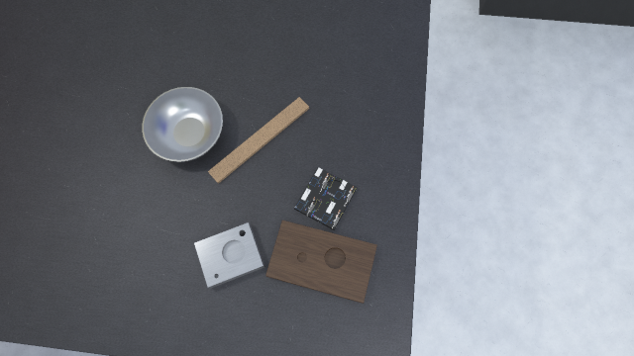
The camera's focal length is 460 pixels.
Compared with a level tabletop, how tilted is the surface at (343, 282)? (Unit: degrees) About 0 degrees.
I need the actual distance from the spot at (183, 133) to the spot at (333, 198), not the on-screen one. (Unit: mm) About 337 mm.
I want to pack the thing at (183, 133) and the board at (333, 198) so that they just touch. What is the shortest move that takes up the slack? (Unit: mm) About 195 mm.
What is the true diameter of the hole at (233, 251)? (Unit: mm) About 44 mm.
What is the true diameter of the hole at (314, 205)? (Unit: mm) About 19 mm.
